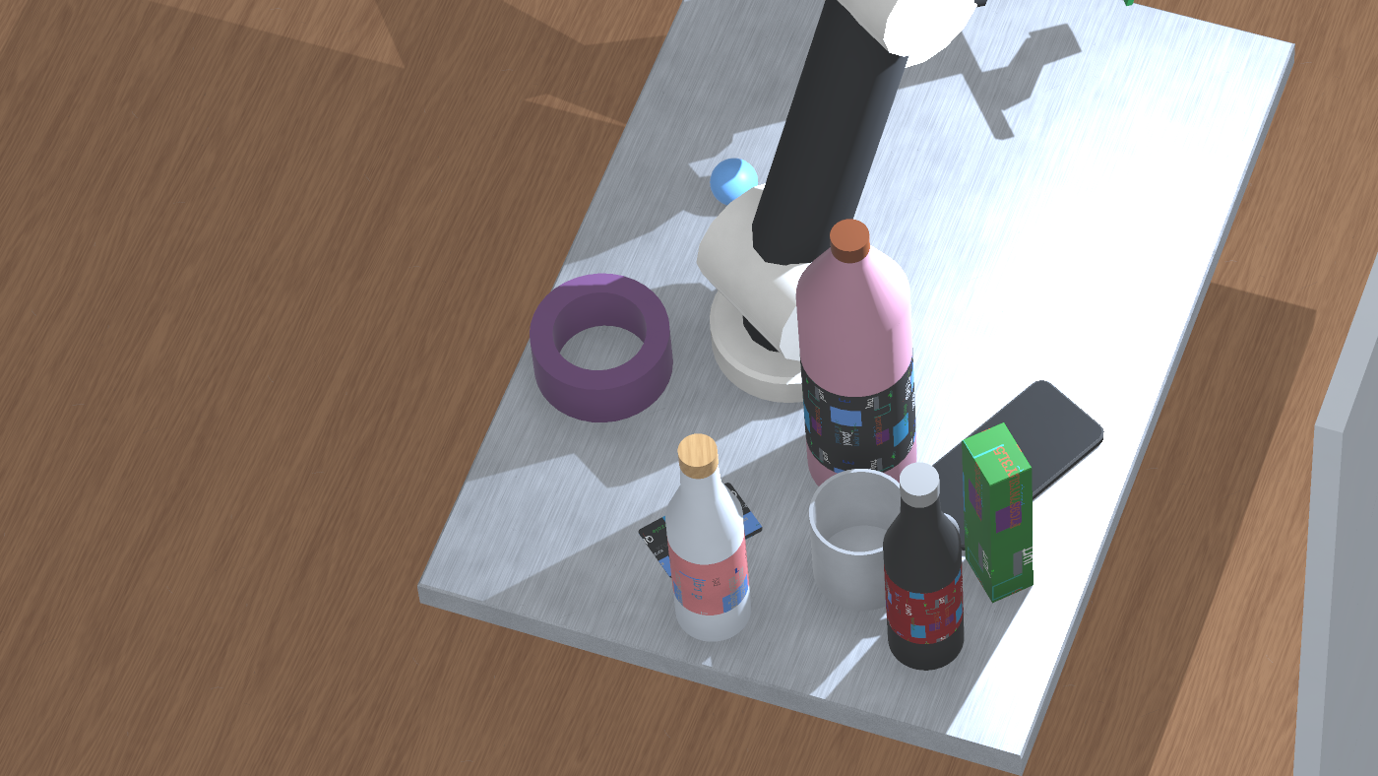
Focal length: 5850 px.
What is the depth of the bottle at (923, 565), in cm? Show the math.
True span: about 5.9 cm
Edges: (884, 567), (961, 564)
Apparent span = sqrt((961 - 884)^2 + (567 - 564)^2) = 77 px
Depth = focal length * true span / apparent span = 5850 * 5.9 / 77 = 448.2 cm
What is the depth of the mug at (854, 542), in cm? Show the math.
True span: about 11.1 cm
Edges: (854, 469), (854, 610)
Apparent span = 610 - 469 = 141 px
Depth = focal length * true span / apparent span = 5850 * 11.1 / 141 = 460.5 cm
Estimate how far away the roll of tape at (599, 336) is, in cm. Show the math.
True span: about 12.4 cm
Edges: (593, 274), (609, 421)
Apparent span = sqrt((609 - 593)^2 + (421 - 274)^2) = 148 px
Depth = focal length * true span / apparent span = 5850 * 12.4 / 148 = 490.1 cm
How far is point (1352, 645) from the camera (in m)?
4.36
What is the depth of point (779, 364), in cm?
470.3
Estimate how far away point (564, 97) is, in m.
5.89
